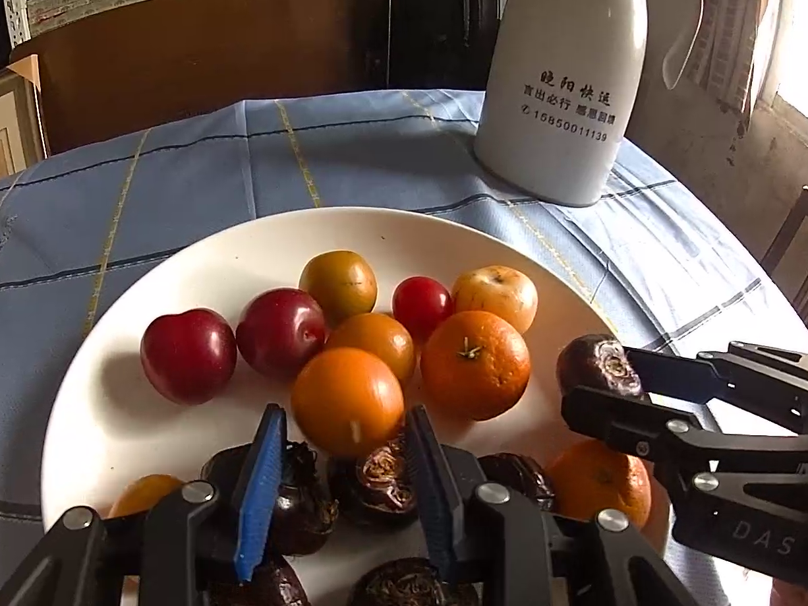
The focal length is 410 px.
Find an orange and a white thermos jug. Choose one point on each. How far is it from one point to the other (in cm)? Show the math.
Orange: at (476, 363), depth ≈ 14.3 cm
White thermos jug: at (571, 42), depth ≈ 21.8 cm
Gap in the image plane ≈ 25.8 cm
Depth gap = 21.8 - 14.3 = 7.5 cm
Distance = √(gap in the image plane² + depth gap²) = √(25.8² + 7.5²) = 26.9 cm
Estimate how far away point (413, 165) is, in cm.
33.1
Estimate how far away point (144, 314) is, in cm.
17.2
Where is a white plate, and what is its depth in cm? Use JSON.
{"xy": [113, 429], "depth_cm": 14.4}
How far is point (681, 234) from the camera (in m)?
0.30
